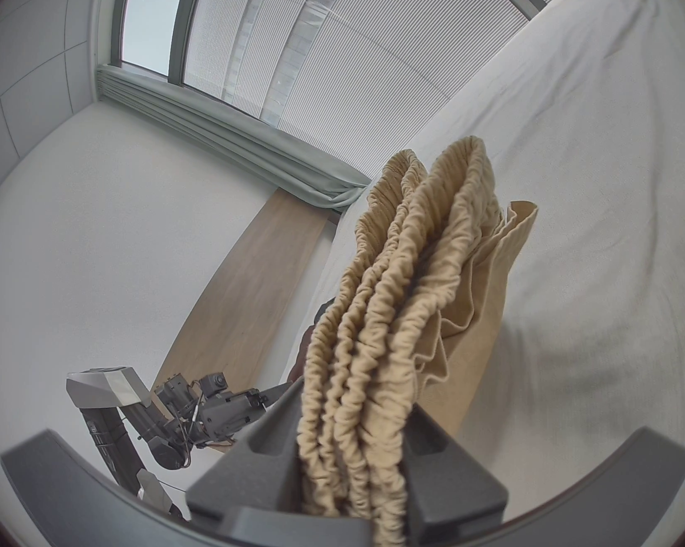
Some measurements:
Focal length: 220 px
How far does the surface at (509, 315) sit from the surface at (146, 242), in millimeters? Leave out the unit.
1394
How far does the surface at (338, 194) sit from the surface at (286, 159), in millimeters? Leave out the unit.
384
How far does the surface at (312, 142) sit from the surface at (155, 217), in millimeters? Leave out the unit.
1029
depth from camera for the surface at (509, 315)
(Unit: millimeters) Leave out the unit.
211
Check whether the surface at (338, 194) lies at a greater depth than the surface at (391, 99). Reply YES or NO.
YES
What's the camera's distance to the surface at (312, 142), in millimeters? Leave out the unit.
1216
